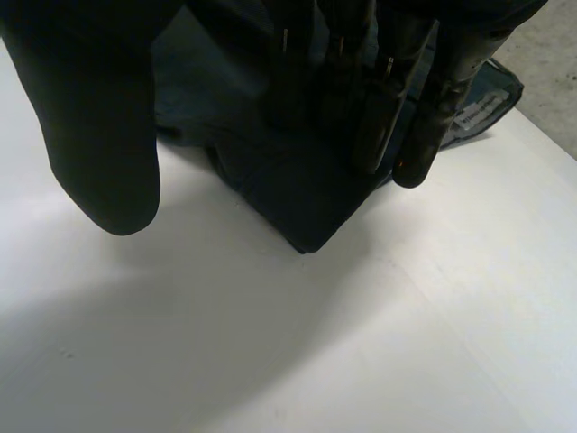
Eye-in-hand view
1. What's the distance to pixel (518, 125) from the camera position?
Its depth is about 534 mm.
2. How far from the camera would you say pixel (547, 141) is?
Its depth is about 545 mm.
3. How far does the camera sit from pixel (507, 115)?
540 mm.
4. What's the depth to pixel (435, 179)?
Close to 387 mm.
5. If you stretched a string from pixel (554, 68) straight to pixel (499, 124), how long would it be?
Looks like 142 mm.
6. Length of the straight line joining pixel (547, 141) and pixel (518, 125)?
~57 mm
